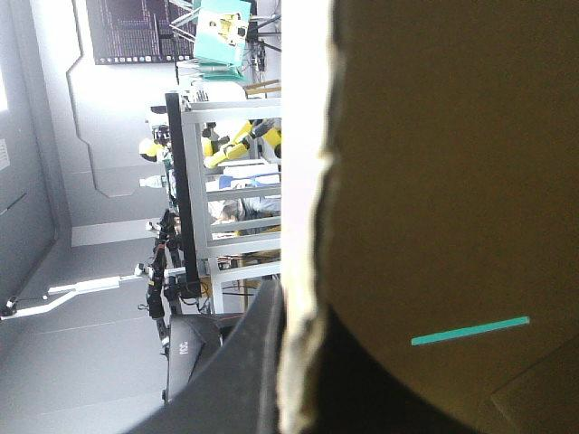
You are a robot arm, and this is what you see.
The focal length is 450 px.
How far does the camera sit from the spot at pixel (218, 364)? roughly 0.08 m
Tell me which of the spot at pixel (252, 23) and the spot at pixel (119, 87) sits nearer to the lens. the spot at pixel (252, 23)
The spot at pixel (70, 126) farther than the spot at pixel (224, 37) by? roughly 1.98 m
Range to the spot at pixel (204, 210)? roughly 1.84 m
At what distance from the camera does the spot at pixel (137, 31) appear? roughly 4.96 m
